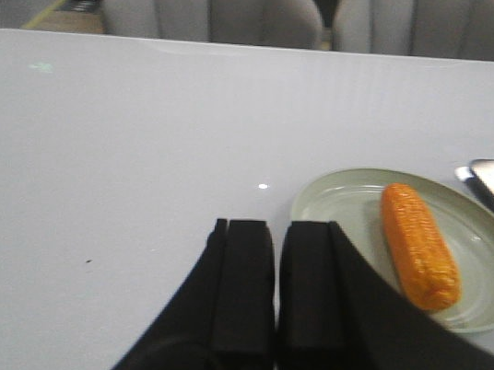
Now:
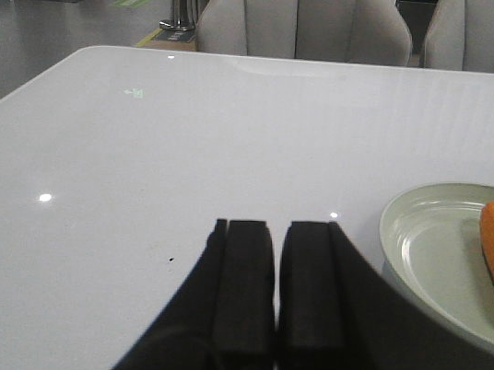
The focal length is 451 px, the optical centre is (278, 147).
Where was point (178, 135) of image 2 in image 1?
[87, 130]
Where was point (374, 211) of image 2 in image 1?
[287, 198]
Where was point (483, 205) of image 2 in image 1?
[382, 188]
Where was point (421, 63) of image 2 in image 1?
[332, 43]
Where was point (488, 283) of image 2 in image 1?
[386, 260]
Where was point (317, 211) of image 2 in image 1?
[233, 202]
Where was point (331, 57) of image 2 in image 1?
[245, 37]
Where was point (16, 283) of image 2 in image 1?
out of view
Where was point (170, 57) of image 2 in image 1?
[74, 41]
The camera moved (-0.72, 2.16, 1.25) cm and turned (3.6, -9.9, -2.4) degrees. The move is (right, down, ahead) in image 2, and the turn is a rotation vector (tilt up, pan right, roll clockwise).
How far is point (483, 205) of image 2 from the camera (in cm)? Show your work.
In image 1: (382, 188)
Lens distortion: small
Without the rotation = (382, 188) rotated by (-3.6, 9.9, 2.4) degrees = (467, 226)
Shift in y = 226 - 205 = 21 px
Pixels from centre = 226 - 147 = 79 px
Depth = (focal length * move down - pixels from centre * move ahead) / shift = (451 * 2.16 - 79 * 1.25) / 21 = (974.16 - 98.75) / 21 = 875.41 / 21 = 41.7 cm
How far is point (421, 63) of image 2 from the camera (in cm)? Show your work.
In image 1: (332, 43)
Lens distortion: small
Without the rotation = (332, 43) rotated by (-3.6, 9.9, 2.4) degrees = (416, 73)
Shift in y = 73 - 63 = 10 px
Pixels from centre = 73 - 147 = -74 px
Depth = (focal length * move down - pixels from centre * move ahead) / shift = (451 * 2.16 - (-74) * 1.25) / 10 = (974.16 - (-92.5)) / 10 = 1066.66 / 10 = 106.7 cm
